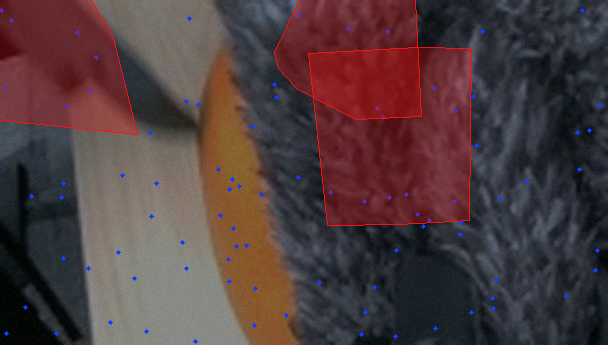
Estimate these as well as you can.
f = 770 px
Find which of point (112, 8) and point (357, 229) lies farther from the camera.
point (112, 8)
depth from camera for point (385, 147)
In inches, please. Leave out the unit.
3.5
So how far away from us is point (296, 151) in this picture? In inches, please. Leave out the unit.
3.5
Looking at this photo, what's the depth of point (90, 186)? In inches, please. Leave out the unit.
13.4
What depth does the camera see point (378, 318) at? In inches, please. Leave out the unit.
3.6
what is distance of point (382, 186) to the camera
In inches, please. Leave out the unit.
3.5
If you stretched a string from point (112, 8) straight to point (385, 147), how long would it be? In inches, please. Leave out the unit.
14.1
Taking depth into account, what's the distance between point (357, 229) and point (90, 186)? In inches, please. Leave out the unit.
10.5
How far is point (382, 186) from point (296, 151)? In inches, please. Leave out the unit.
0.4
